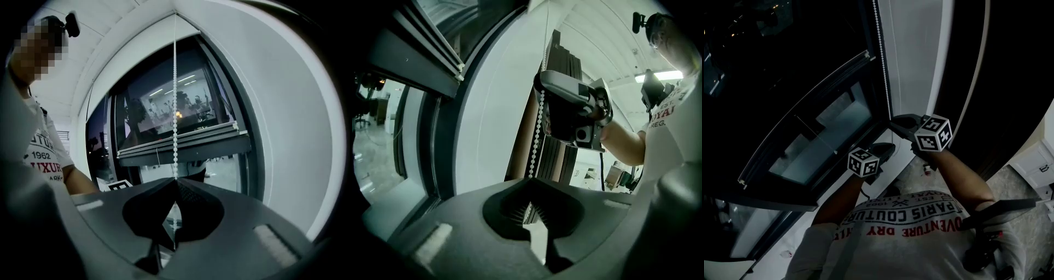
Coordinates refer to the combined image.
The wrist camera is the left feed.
> Can you tell me whether pixel <140, 189> or pixel <141, 89> is closer to the camera? Use a full sentence.
Between pixel <140, 189> and pixel <141, 89>, the one more in the foreground is pixel <140, 189>.
> Camera-to-pixel <153, 163> range? Roughly is fine. Use a full sentence.
The estimated depth of pixel <153, 163> from the camera is 44 cm.
> farther from camera: pixel <116, 111> or pixel <210, 85>? Use a full sentence.
Of the two, pixel <116, 111> and pixel <210, 85>, the farther is pixel <116, 111>.
> Depth reading at pixel <233, 132>? Roughly is fine. Use a full sentence.
The depth at pixel <233, 132> is 29 cm.
> Distance between pixel <116, 111> and pixel <140, 189> please
Roughly is fine. Use a full sentence.
The distance of pixel <116, 111> from pixel <140, 189> is about 78 cm.
> depth of pixel <105, 177>
Roughly is fine. Use a full sentence.
The estimated depth of pixel <105, 177> from the camera is 116 cm.
> How much distance lies between pixel <153, 163> and pixel <105, 177>, point to point? Roughly is fine. Use a full sentence.
Pixel <153, 163> and pixel <105, 177> sit about 151 cm from each other.
